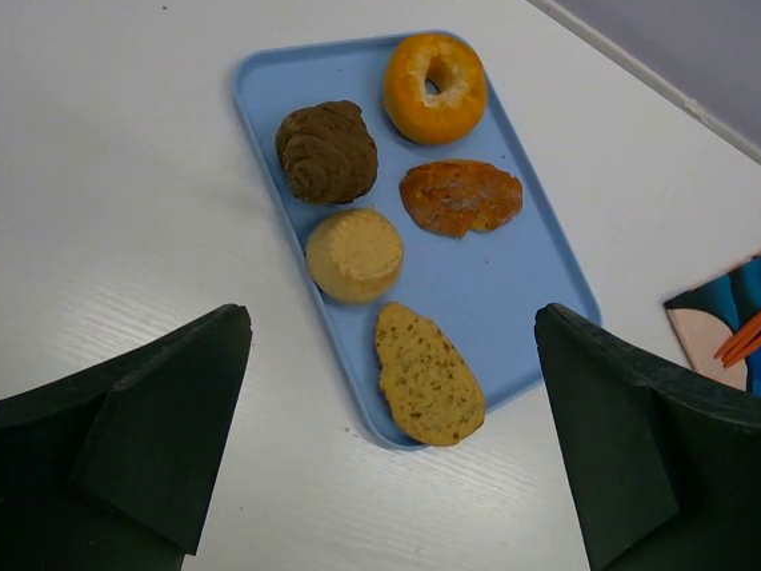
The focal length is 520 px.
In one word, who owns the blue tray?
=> Unknown
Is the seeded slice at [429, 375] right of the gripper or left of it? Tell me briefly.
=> For the seeded slice at [429, 375], it's right.
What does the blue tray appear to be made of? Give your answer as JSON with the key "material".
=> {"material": "plastic"}
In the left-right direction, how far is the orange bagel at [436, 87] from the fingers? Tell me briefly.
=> 2.6cm to the right, roughly.
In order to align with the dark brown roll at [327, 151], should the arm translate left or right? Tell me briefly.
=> Should be left.
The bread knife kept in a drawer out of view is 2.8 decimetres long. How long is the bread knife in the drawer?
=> The bread knife is 2.8 decimetres long.
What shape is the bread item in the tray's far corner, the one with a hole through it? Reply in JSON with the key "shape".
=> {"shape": "ring"}
